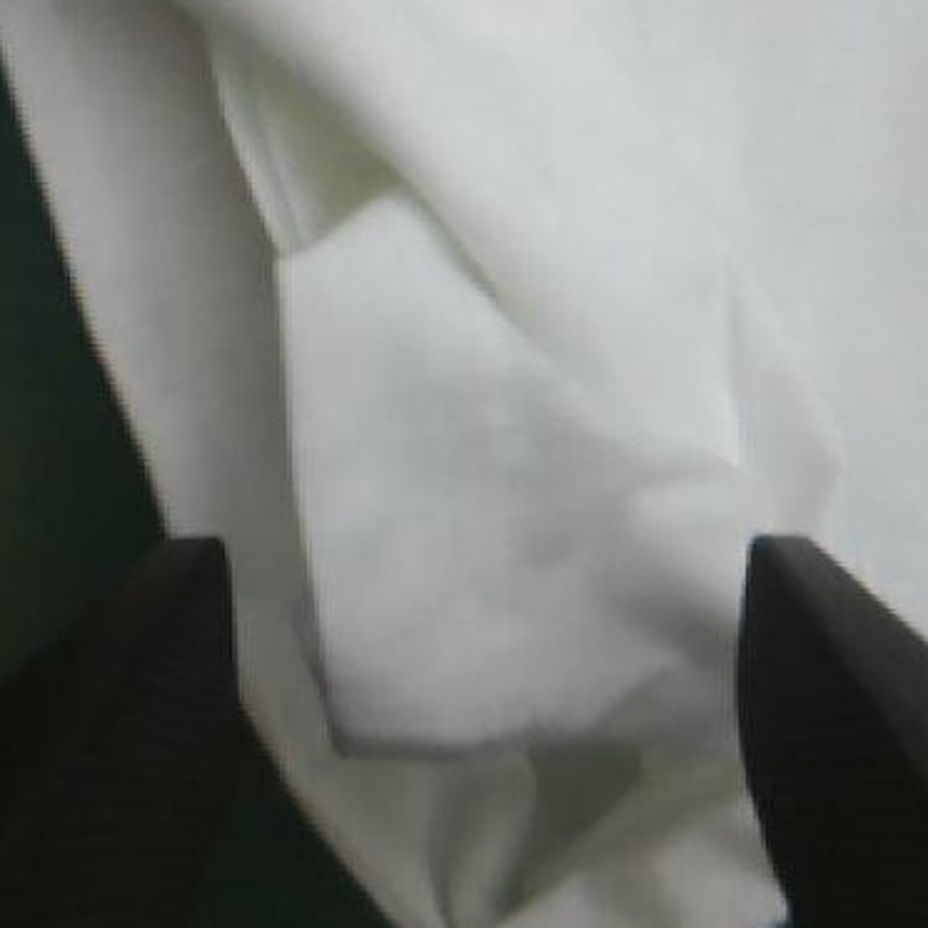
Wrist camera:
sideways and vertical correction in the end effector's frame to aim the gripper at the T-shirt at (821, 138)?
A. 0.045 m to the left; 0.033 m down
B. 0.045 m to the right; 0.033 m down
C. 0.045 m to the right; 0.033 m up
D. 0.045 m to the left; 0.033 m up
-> C
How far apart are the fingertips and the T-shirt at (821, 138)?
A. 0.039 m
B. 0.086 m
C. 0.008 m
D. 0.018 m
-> B
